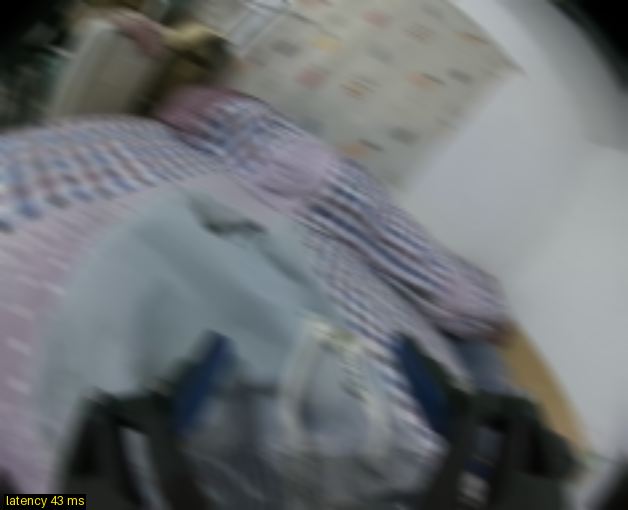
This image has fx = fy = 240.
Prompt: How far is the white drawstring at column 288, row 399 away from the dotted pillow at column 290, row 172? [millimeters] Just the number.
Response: 703

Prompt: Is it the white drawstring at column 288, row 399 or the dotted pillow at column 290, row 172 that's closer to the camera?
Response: white drawstring

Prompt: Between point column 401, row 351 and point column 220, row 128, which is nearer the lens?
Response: point column 401, row 351

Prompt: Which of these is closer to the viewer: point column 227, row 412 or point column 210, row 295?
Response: point column 227, row 412

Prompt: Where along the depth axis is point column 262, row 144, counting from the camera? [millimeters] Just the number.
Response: 691

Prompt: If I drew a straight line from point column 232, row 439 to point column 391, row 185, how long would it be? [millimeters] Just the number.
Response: 1324

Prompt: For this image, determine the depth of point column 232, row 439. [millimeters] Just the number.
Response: 110

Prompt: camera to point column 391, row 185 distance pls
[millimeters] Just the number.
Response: 1202

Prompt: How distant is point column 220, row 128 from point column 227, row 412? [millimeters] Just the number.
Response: 762

